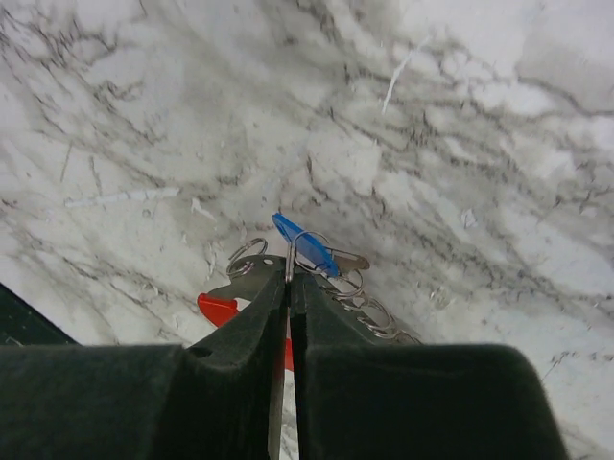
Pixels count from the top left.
Relative to the spot at pixel (597, 95), the spot at pixel (575, 268) is further back by 2.7 centimeters.
The distance between the lens and the spot at pixel (482, 311) is 21.5 centimeters.
The camera sees the spot at pixel (599, 17) at a depth of 15.9 centimeters.
The spot at pixel (482, 311) lies at a distance from the spot at pixel (318, 219) of about 10.7 centimeters.
From the viewpoint of this photo, the spot at pixel (475, 73) is 17.6 centimeters away.
The distance from the spot at pixel (155, 131) to the spot at pixel (597, 95) is 22.9 centimeters.
